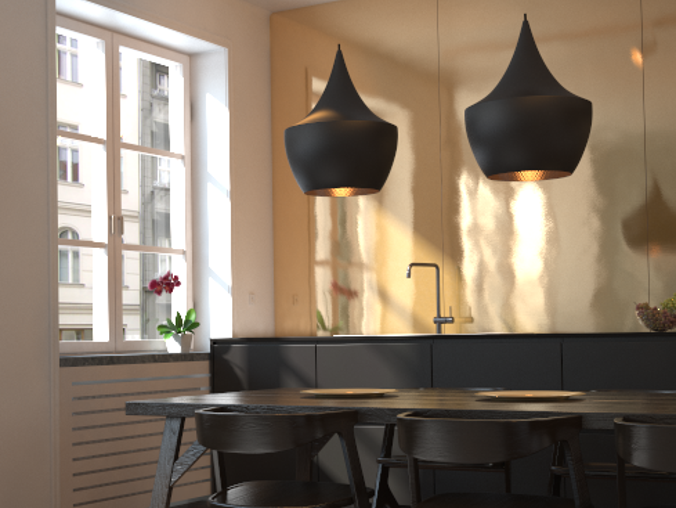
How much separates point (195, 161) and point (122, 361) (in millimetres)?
1480

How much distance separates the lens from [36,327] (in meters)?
5.32

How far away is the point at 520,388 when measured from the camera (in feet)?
18.6

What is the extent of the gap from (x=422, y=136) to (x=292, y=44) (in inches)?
39.9

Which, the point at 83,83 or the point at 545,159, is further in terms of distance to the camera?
the point at 83,83

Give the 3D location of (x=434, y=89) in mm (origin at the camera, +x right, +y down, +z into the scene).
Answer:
(516, -886, 6707)

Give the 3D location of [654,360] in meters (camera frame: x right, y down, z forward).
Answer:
(1.35, 0.46, 5.38)

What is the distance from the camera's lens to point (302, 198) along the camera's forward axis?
7068 millimetres

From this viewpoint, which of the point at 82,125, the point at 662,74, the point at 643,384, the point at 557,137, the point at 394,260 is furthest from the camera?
the point at 82,125

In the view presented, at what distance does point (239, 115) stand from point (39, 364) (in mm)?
2158

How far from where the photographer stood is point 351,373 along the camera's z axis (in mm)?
6069

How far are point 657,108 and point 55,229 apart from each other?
2.96 m

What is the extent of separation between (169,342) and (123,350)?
0.91ft

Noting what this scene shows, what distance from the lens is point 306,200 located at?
7.05 m

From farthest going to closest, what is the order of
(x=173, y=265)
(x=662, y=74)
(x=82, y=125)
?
(x=82, y=125) > (x=173, y=265) > (x=662, y=74)

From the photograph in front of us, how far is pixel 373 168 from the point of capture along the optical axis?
432 cm

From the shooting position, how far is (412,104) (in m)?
6.76

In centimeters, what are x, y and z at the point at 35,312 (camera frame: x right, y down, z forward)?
(-134, 26, 532)

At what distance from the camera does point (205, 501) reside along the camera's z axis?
259 inches

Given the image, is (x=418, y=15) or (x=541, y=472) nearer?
(x=541, y=472)

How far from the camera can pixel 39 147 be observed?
17.7 ft

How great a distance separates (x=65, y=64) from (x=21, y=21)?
47.4 metres

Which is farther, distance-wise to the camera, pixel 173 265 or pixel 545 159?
pixel 173 265
